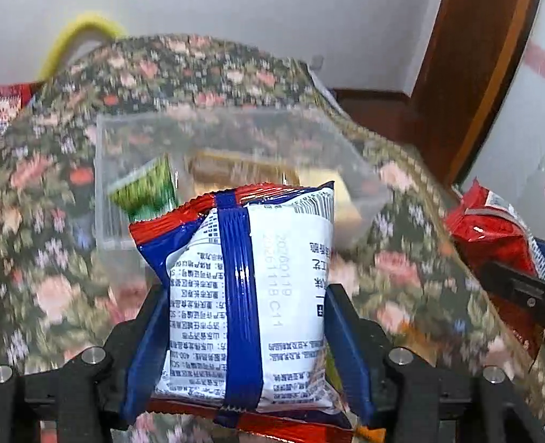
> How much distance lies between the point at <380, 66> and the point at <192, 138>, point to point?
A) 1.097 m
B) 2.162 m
B) 2.162 m
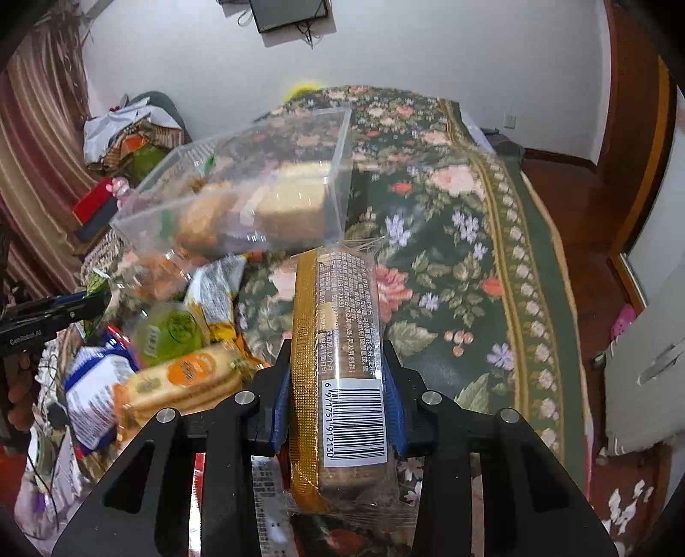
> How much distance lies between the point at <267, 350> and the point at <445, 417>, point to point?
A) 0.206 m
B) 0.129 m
B) 0.129 m
